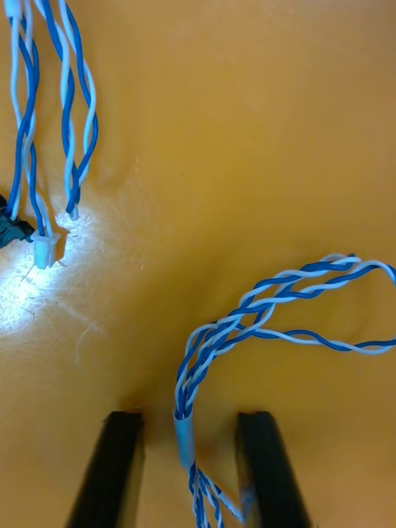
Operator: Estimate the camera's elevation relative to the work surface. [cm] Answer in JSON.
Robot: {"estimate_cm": 7.6}
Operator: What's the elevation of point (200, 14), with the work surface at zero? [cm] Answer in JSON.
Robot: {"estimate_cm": 0.0}
